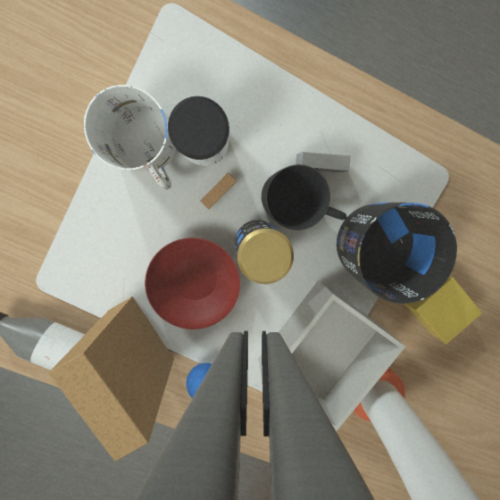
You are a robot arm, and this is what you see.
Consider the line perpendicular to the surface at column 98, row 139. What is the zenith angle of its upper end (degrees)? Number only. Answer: 89
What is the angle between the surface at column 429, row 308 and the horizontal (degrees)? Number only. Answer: 0
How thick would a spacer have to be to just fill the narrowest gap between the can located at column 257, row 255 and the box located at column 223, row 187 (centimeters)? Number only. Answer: 5.0
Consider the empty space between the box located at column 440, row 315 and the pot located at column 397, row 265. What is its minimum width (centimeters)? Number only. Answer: 4.3
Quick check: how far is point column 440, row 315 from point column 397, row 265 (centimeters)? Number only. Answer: 9.4
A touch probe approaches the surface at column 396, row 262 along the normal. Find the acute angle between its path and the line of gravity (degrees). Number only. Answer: 0
